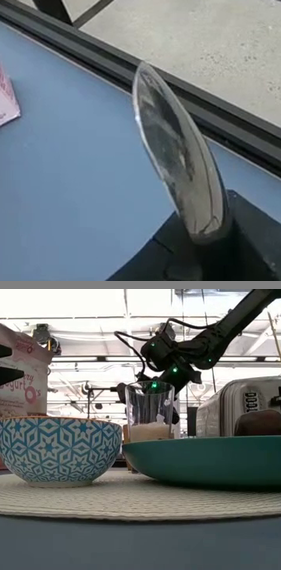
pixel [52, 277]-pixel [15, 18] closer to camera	pixel [52, 277]
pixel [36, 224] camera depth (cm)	24.5
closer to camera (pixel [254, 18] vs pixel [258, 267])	pixel [258, 267]
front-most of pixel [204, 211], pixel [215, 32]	pixel [204, 211]
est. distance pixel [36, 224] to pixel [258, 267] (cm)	20.1
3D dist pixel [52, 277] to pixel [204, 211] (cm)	16.9
